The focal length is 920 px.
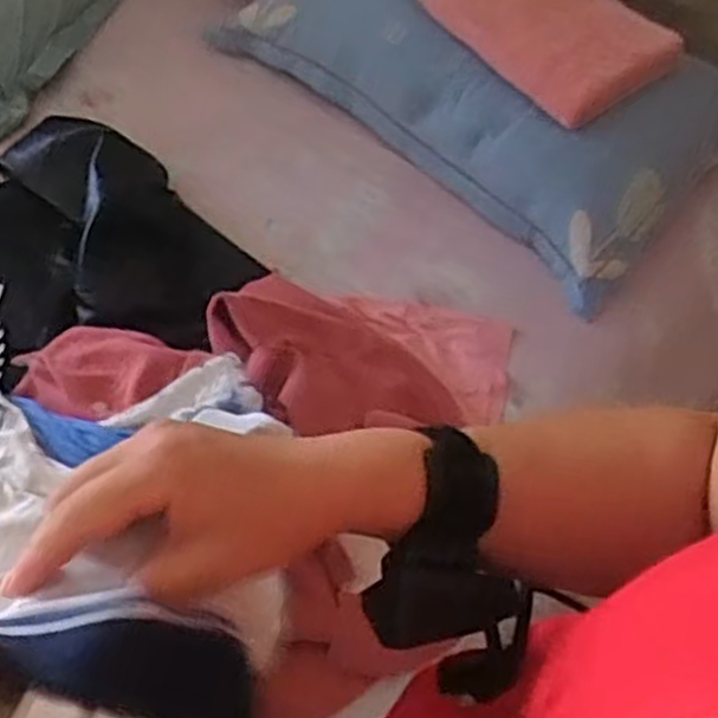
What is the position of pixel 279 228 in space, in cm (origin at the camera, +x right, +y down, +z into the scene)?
(-10.8, -17.7, 123.5)

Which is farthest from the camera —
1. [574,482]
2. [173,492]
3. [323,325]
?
[323,325]

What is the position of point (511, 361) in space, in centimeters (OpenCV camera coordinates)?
(19.1, 0.2, 116.9)

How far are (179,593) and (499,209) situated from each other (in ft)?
3.198

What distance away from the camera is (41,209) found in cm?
116.9

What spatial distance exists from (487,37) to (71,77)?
0.610 meters

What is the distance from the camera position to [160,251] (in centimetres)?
113.1

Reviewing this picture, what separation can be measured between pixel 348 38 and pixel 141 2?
1.173ft

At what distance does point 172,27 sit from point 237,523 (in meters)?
1.199

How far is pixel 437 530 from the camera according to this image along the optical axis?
42.2 cm

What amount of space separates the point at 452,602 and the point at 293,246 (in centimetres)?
84.9

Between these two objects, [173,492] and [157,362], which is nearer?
[173,492]

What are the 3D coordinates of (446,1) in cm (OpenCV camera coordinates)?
(11.7, -48.1, 122.4)

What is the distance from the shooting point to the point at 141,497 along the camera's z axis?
36.7 cm

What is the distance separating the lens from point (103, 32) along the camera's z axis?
1367mm

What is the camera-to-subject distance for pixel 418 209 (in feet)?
4.254

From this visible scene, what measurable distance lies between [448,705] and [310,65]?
1.052 m

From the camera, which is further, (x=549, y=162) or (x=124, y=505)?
(x=549, y=162)

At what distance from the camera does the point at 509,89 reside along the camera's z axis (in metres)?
1.234

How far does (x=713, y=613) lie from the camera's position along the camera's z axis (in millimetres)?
309

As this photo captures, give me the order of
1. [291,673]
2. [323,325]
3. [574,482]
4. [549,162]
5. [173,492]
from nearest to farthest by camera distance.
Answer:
1. [173,492]
2. [574,482]
3. [291,673]
4. [323,325]
5. [549,162]

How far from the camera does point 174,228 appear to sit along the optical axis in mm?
1160

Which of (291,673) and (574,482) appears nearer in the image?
(574,482)
